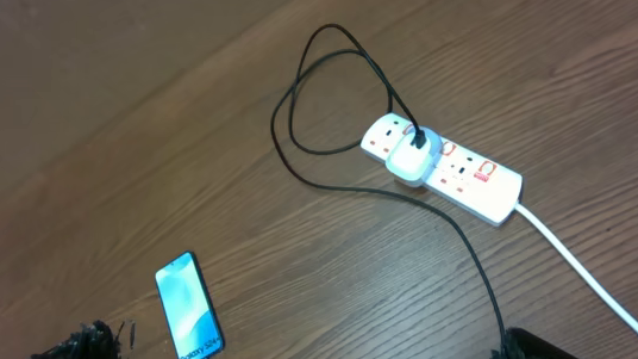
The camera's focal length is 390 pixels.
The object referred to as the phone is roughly 16 centimetres long.
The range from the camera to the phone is 57 centimetres.
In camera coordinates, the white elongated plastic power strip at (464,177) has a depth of 47 centimetres.
